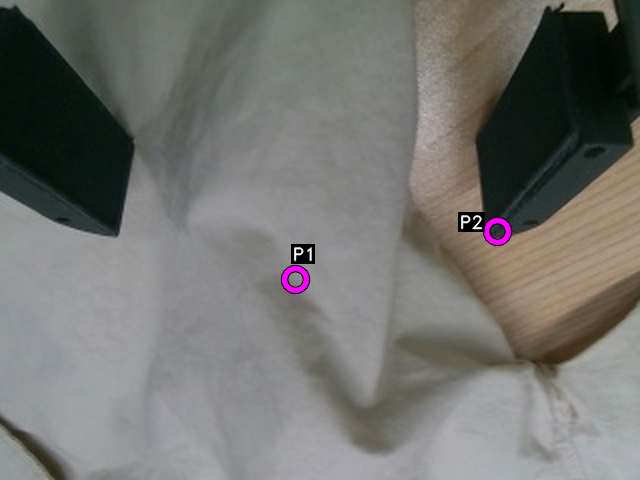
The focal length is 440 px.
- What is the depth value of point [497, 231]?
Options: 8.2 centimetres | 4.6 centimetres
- 8.2 centimetres
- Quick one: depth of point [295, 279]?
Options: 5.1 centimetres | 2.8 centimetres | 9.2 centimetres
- 9.2 centimetres
